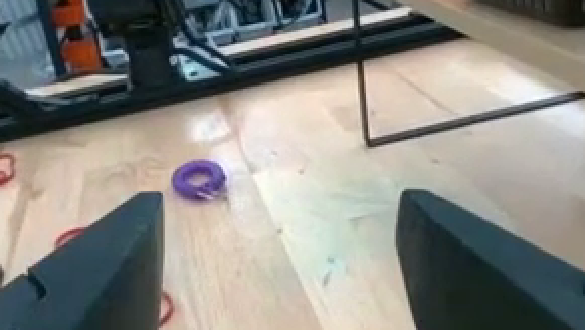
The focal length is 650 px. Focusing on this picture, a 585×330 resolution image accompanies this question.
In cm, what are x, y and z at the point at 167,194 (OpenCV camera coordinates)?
(-10.1, 2.3, 51.7)

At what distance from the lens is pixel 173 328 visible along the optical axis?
37.1 cm

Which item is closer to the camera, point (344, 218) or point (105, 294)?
point (105, 294)

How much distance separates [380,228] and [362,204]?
0.035 meters

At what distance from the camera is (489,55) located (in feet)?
2.291

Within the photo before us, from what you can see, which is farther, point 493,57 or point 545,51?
point 493,57

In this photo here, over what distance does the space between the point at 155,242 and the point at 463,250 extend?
4.1cm

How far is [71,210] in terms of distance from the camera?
0.514 m

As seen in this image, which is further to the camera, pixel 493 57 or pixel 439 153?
pixel 493 57

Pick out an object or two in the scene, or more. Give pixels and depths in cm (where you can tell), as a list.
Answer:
- wooden table (296, 242): 43.3 cm
- raised shelf (575, 61): 25.5 cm
- purple band ring (198, 178)

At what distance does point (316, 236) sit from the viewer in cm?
43.7

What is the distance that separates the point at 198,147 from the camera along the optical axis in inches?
23.25

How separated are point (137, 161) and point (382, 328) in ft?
1.010

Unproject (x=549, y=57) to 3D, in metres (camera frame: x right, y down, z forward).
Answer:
(0.102, -0.044, 0.271)

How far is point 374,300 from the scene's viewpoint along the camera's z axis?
0.373m

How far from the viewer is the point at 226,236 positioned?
0.451 metres

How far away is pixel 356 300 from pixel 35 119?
0.452 meters

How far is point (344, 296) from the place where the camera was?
379 millimetres
